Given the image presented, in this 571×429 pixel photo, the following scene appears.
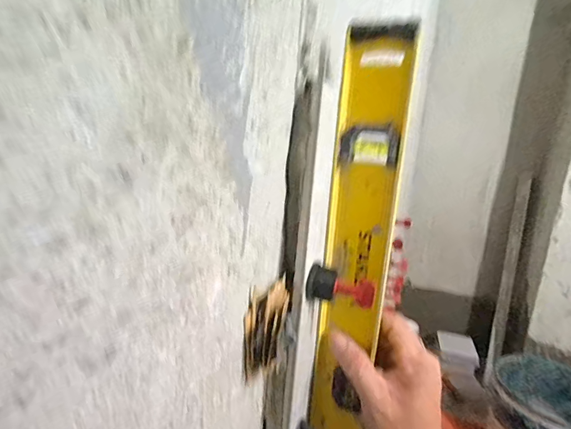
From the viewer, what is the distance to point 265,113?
21.2 centimetres

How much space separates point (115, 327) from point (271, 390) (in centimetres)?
19.4

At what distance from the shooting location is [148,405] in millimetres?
156

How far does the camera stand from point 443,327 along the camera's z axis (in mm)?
1745

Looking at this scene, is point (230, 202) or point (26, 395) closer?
point (26, 395)

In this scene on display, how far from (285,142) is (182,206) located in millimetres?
110

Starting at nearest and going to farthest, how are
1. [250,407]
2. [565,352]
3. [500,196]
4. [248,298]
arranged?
[248,298], [250,407], [565,352], [500,196]

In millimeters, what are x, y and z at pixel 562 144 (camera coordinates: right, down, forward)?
(953, -242, 1216)

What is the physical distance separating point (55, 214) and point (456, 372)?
1.809m

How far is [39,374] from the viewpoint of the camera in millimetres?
106

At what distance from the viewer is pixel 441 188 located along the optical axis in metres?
1.834

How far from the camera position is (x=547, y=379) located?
1142 mm

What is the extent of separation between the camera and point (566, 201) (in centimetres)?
118.6

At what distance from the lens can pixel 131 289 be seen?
135 millimetres

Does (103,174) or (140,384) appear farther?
(140,384)

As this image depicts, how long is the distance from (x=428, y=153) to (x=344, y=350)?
1731 mm

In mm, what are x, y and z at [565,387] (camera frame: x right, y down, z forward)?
(879, 541, 1108)

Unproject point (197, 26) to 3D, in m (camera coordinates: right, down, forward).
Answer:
(-0.037, -0.078, 0.146)

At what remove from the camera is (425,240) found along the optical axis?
70.36 inches

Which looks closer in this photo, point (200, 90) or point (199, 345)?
point (200, 90)

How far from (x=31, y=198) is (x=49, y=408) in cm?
6.7

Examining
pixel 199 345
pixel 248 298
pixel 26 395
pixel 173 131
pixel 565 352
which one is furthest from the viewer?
pixel 565 352
